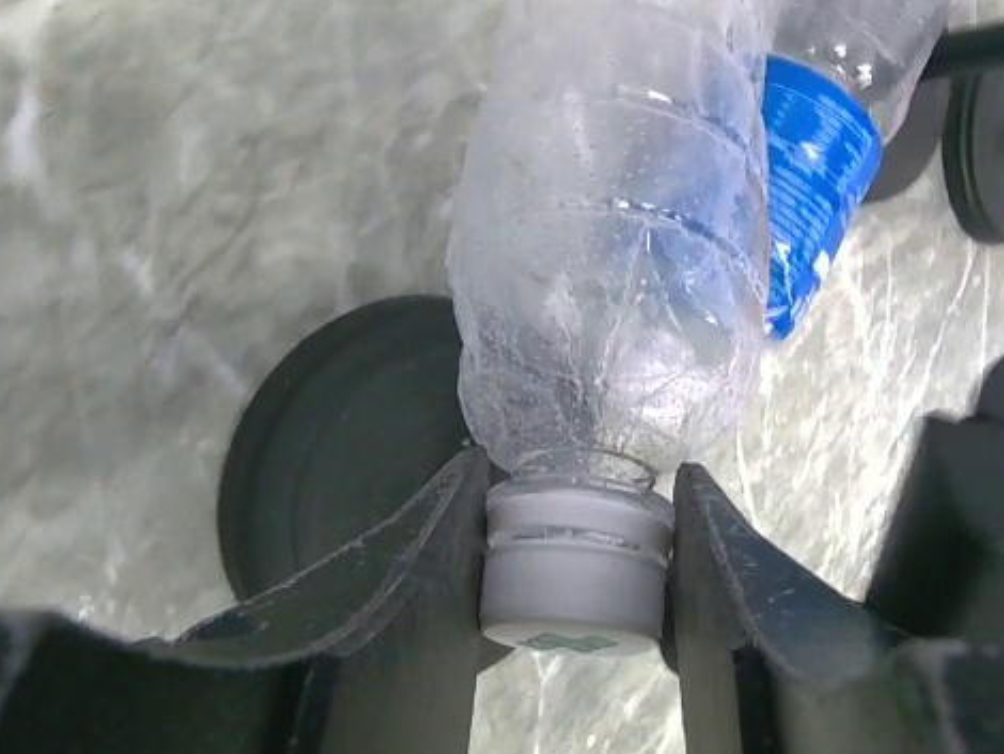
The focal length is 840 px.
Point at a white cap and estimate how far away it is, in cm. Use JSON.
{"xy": [573, 582], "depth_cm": 12.4}
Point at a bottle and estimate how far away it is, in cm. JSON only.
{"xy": [612, 233], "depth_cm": 14.4}
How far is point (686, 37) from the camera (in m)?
0.16
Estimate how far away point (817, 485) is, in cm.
36.5
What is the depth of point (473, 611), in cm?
12.2
